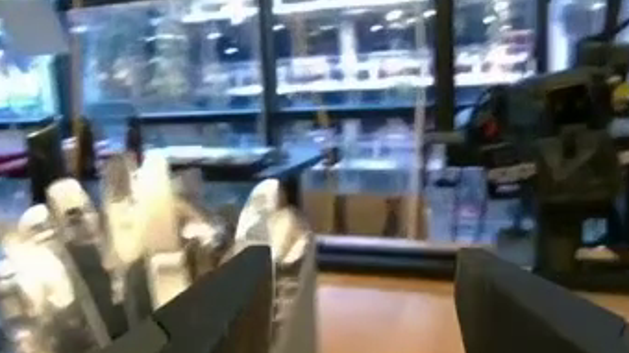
distance camera point 169,239 -> 33.6 centimetres.
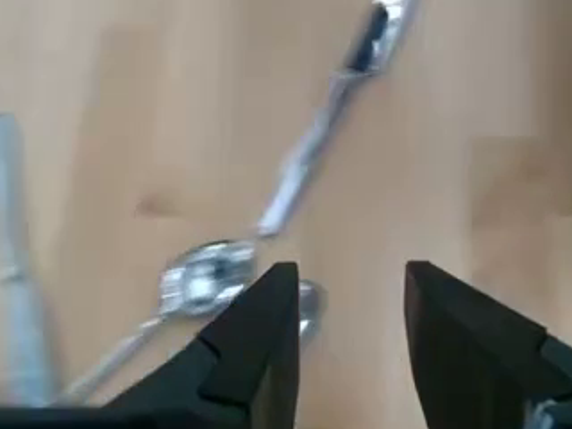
distance camera the spoon seen at 197,276 -> 32.0 centimetres.
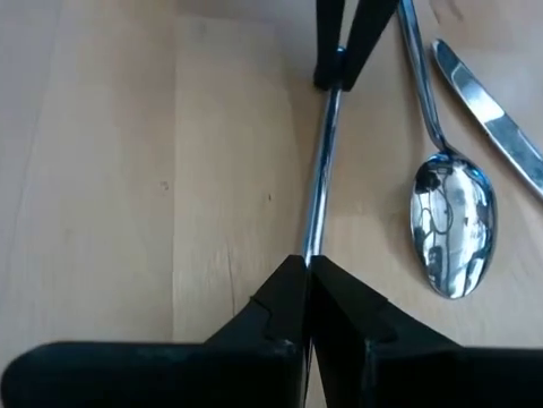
distance camera point 96,274 -> 10.6 centimetres.
